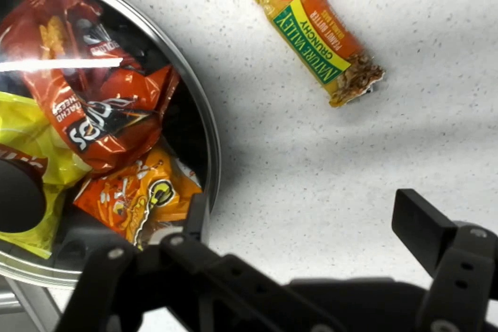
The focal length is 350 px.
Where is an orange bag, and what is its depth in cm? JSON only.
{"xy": [120, 198], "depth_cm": 28.6}
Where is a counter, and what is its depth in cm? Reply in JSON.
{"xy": [290, 155], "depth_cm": 33.1}
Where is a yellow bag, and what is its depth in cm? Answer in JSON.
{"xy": [12, 117], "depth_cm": 25.7}
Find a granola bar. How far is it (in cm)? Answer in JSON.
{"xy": [319, 46], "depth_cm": 26.0}
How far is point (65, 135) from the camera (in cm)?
25.9
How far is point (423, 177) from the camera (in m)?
0.335
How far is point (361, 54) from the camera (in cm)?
26.3
